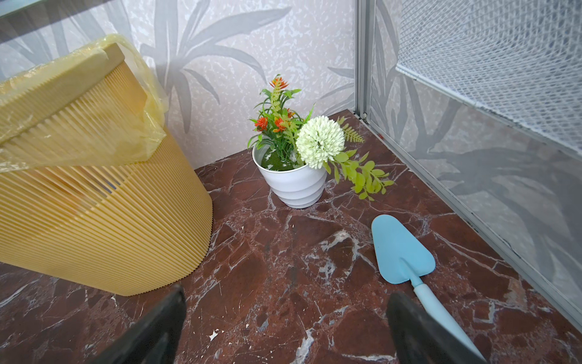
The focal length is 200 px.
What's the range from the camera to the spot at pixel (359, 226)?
Approximately 34 centimeters.

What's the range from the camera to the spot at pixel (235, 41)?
Approximately 44 centimeters.

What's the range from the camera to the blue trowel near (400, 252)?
Approximately 29 centimeters.

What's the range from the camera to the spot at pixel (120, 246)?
Approximately 26 centimeters.

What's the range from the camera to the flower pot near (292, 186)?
Approximately 33 centimeters.

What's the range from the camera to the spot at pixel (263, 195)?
Approximately 44 centimeters.

